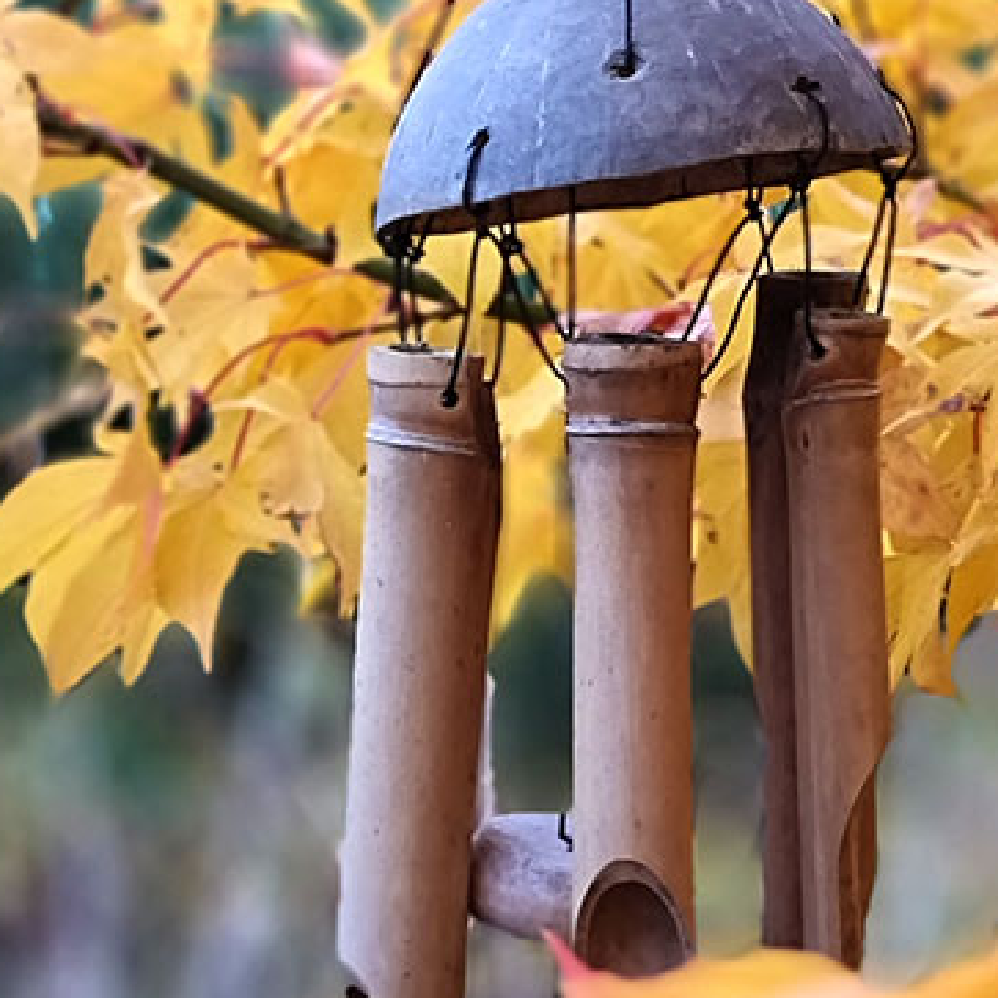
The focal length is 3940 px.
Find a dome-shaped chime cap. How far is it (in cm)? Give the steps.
Location: (647, 114)
Endpoints: (394, 130), (870, 61)
Apparent size = √((870 − 394)² + (130 − 61)²) = 481 px
Physical size ≈ 11.1 cm
Depth = focal length × physical size / apparent size = 3940 × 11.1 / 481 = 90.9 cm
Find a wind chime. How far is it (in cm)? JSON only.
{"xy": [485, 171], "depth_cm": 89.9}
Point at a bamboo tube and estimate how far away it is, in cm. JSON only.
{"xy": [416, 751], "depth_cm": 91.7}
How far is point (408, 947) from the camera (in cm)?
91.2
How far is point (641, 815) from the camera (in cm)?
89.0
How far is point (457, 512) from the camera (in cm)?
92.2
